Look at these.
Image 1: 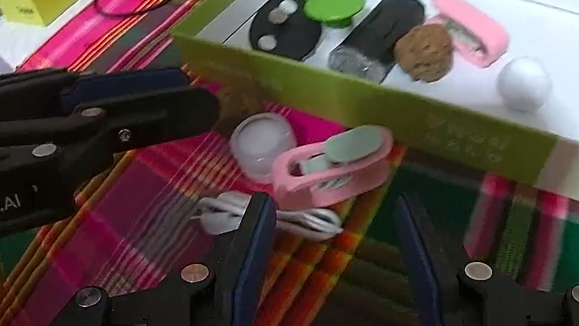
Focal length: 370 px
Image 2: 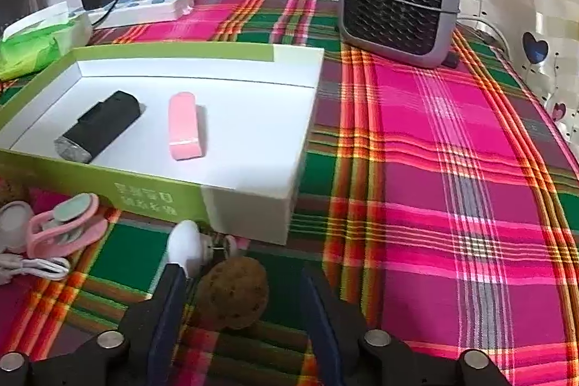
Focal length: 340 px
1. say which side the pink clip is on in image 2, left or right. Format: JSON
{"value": "left"}
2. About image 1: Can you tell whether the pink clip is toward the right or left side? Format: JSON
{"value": "right"}
